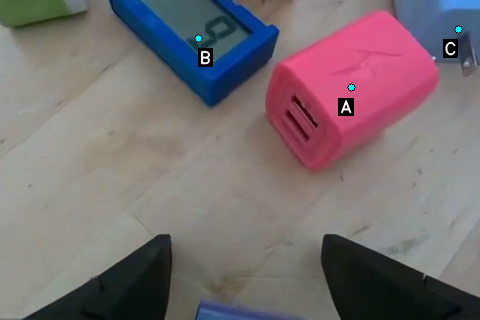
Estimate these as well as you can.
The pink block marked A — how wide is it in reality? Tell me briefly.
Just about 3.2 cm.
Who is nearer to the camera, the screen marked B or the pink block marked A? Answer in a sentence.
The nearer one is the pink block.
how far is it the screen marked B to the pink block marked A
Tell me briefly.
Roughly 5.5 cm in a straight line.
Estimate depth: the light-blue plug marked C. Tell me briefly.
About 11.7 cm from the camera.
